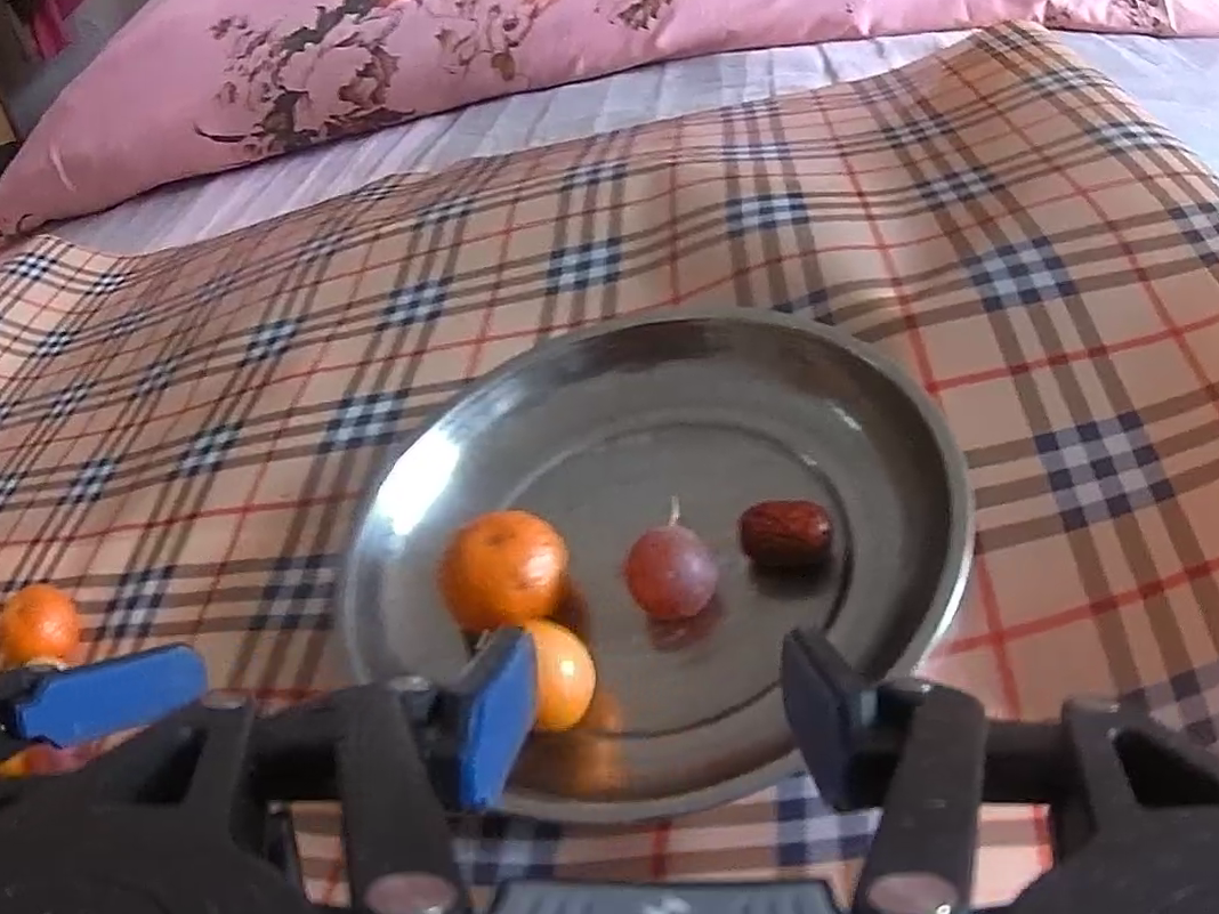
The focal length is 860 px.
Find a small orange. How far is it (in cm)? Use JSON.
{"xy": [560, 674], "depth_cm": 24.2}
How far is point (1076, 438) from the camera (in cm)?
26.8
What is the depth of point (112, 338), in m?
0.57
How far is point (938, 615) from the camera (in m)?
0.22
